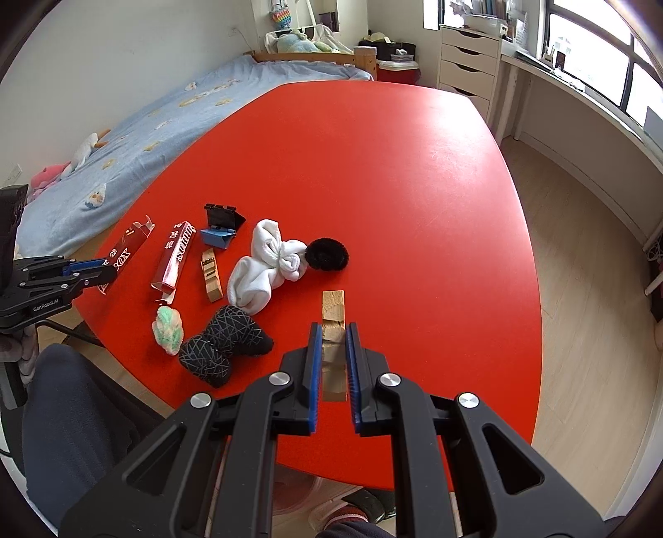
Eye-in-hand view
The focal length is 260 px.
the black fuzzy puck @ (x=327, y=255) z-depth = 18.9 centimetres
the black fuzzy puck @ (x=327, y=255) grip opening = 3.3 centimetres
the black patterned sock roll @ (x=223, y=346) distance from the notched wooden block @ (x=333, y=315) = 7.2 centimetres
